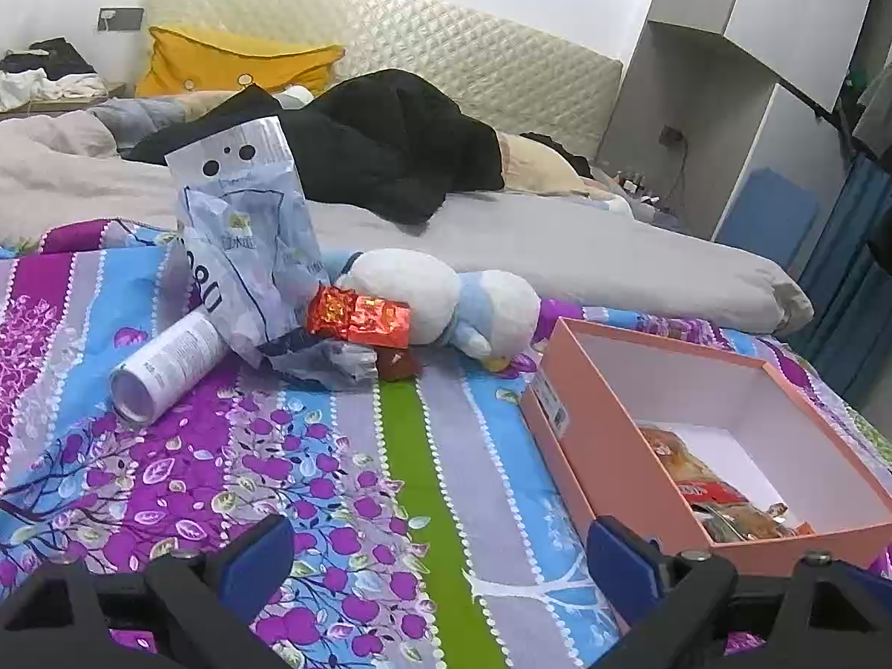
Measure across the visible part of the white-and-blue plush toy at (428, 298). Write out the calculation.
Real size ~ 25.0 cm
Edge pixels: (327, 269), (534, 330)
Size in pixels = sqrt((534 - 327)**2 + (330 - 269)**2) = 216 px
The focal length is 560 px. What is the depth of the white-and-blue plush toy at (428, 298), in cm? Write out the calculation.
Depth = focal length * real size / size in pixels = 560 * 25.0 / 216 = 64.8 cm
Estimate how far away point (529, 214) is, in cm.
105.5
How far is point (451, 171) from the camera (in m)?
1.023
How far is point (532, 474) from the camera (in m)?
0.529
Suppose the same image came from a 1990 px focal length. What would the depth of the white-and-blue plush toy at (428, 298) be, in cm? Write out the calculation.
Depth = focal length * real size / size in pixels = 1990 * 25.0 / 216 = 230.3 cm
